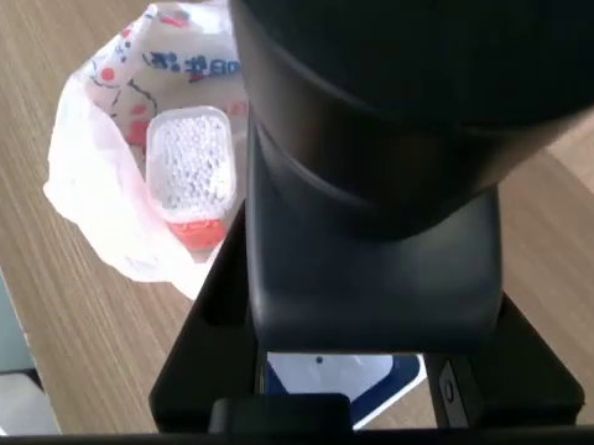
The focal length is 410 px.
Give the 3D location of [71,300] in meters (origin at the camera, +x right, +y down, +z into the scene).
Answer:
(-0.186, 0.065, 0.332)

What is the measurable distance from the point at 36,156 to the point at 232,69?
20.8 centimetres

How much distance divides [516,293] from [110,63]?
41.2 cm

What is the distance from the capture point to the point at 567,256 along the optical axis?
1.171 feet

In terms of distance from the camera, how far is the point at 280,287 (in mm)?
67

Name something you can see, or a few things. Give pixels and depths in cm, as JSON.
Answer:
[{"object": "bag", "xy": [104, 161], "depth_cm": 28.8}]

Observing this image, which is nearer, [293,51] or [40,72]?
[293,51]

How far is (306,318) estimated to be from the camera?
6.7 centimetres

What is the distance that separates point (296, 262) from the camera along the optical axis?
6.7 cm

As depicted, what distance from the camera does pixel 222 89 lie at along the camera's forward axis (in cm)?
40.6

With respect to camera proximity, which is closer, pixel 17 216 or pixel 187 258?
pixel 187 258

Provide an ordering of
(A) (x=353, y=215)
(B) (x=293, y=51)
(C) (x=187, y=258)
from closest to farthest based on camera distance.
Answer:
(B) (x=293, y=51), (A) (x=353, y=215), (C) (x=187, y=258)

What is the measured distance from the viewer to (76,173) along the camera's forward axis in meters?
0.278

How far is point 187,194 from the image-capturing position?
279 mm

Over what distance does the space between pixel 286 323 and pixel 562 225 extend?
0.361 meters

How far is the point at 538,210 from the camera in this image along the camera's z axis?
0.359m

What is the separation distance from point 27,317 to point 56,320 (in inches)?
0.93

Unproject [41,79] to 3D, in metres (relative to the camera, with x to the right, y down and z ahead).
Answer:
(-0.273, -0.153, 0.429)
